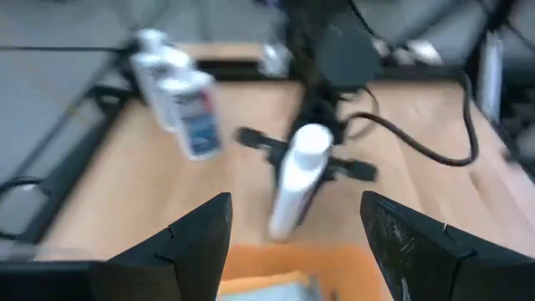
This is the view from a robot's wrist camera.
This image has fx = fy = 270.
Which vertical line of a 3x3 composition grid lies farther from the workstation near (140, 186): right or left? Answer: right
If I tell the robot to shift its gripper leftward in the camera frame, will that help it reach the workstation? Answer: yes
